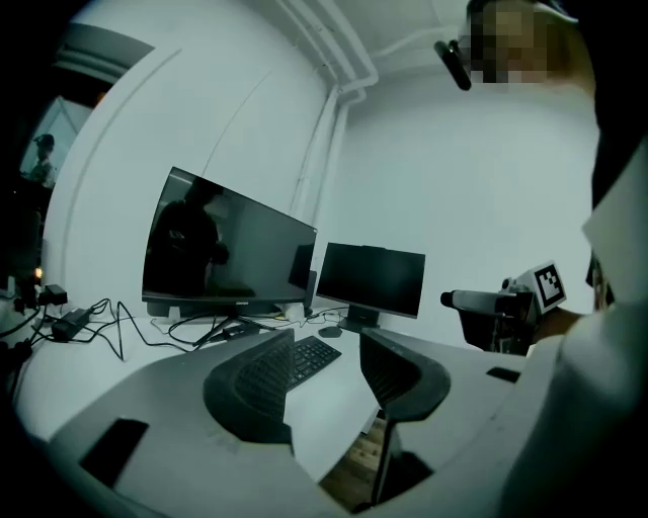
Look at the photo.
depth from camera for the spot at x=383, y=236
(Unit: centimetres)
It's 105.3 cm away.
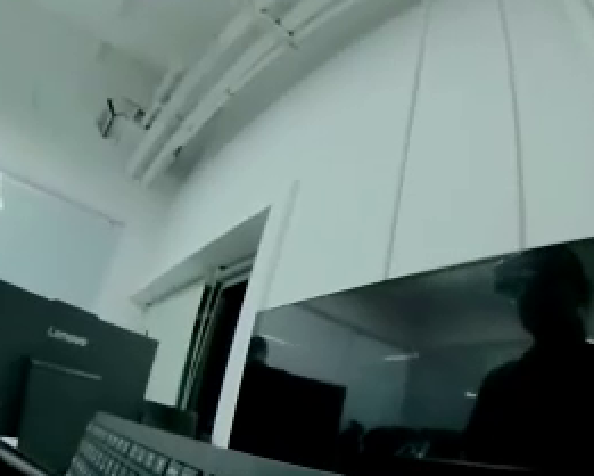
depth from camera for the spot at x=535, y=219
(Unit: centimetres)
It's 52.8 cm away.
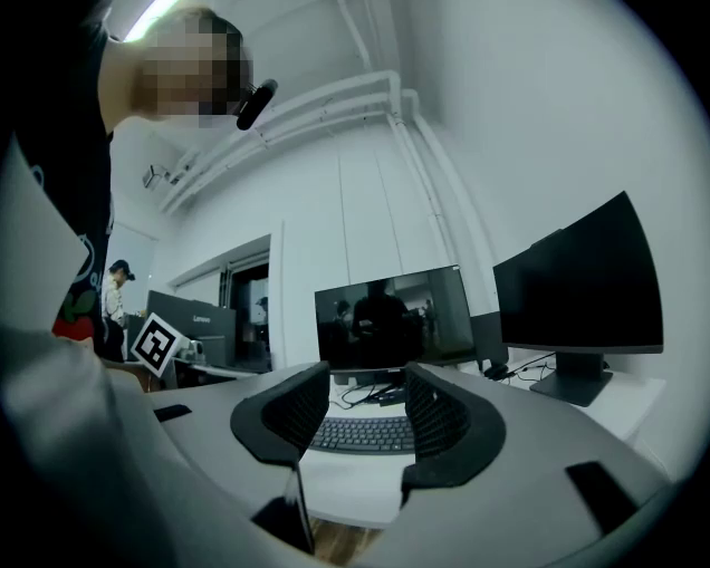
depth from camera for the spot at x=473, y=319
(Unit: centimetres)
It's 61.4 cm away.
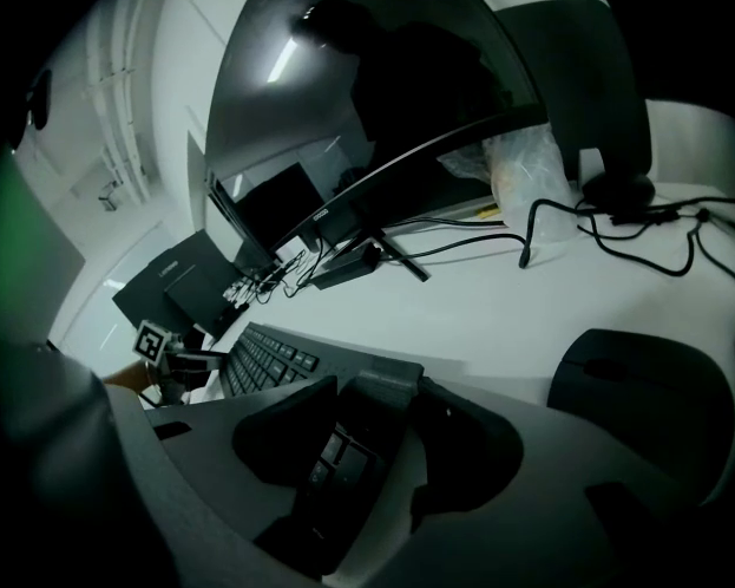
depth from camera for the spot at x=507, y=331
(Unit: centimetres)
It's 9.8 cm away.
